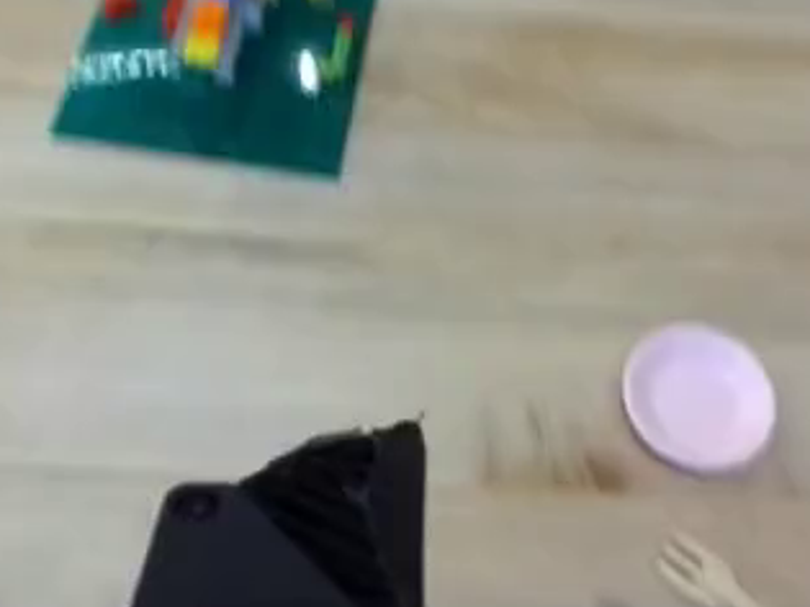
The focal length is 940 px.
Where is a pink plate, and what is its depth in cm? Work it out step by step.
Position in the image: (700, 397)
Edges: (623, 398), (775, 398)
Size in pixels = 775 − 623 = 152 px
Real size ≈ 8.0 cm
Depth = focal length × real size / size in pixels = 940 × 8.0 / 152 = 49.5 cm
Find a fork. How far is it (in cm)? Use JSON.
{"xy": [695, 569], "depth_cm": 45.1}
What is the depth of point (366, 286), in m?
0.497
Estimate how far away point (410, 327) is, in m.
0.489
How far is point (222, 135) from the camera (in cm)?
52.8
